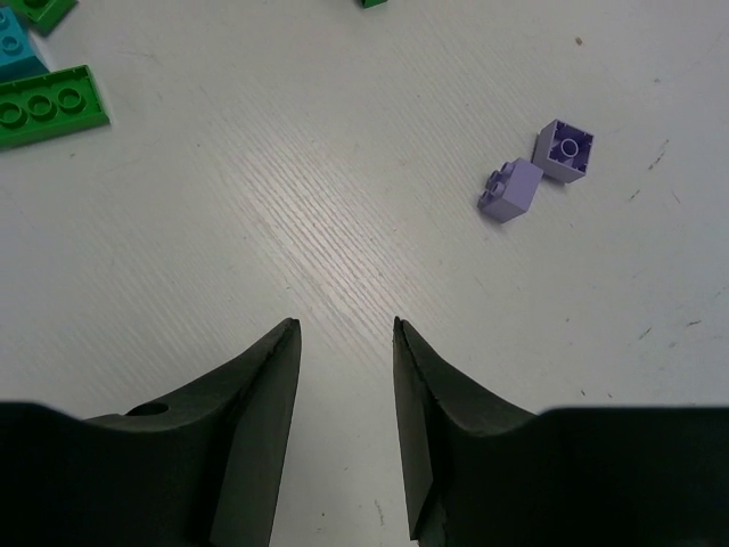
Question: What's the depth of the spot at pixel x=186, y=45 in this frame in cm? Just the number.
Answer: 28.4

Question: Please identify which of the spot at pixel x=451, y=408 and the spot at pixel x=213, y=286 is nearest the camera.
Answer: spot at pixel x=451, y=408

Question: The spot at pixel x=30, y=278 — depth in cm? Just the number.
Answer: 25.1

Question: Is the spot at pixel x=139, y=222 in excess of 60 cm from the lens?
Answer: No.

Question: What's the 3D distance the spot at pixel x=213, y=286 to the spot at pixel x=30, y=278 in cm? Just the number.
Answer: 10.1

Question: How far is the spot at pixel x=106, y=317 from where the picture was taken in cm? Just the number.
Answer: 25.6

